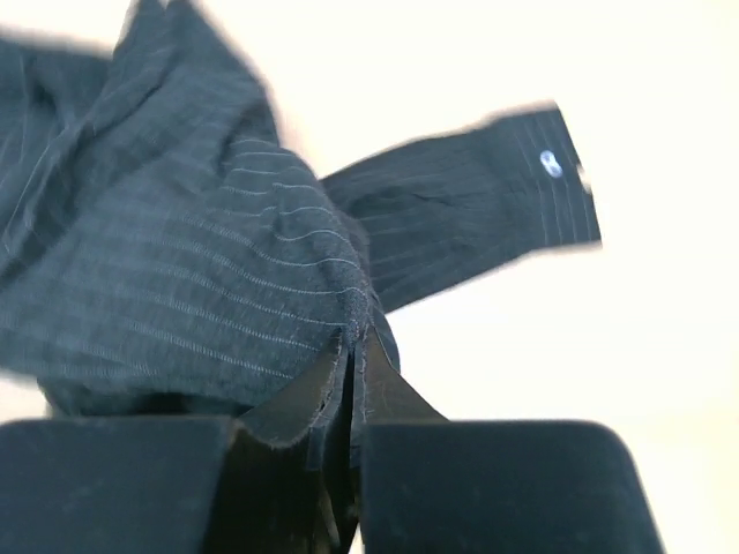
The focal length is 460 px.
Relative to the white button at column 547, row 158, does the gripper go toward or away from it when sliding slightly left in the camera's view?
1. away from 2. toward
1.
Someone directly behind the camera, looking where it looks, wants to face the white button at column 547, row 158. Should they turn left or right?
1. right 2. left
1.
